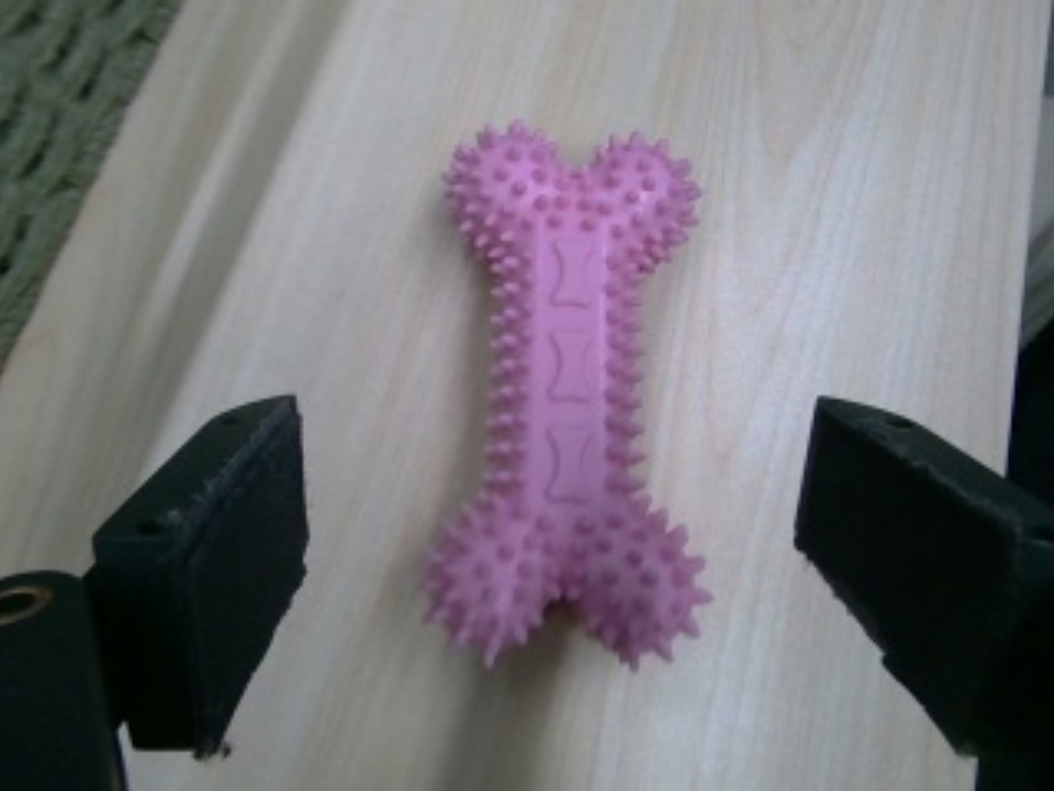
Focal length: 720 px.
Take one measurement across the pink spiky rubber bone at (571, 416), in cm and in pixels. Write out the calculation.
Actual span ≈ 9.4 cm
Edges: (567, 599), (577, 168)
Apparent span = √((577 - 567)² + (599 - 168)²) = 431 px
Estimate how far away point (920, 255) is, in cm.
18.7
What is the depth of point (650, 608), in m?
0.137
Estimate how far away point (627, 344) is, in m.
0.150
